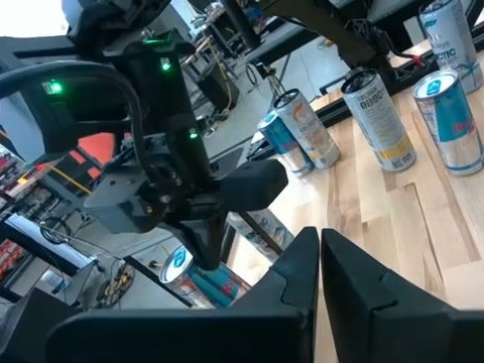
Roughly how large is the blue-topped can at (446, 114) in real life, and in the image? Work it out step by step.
Actual size ≈ 13.9 cm
Endpoints: (432, 74), (467, 174)
Size in the image = sqrt((467 - 432)^2 + (174 - 74)^2) = 106 px
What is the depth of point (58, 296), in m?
3.019
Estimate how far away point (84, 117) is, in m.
0.216
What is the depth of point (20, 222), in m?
2.936
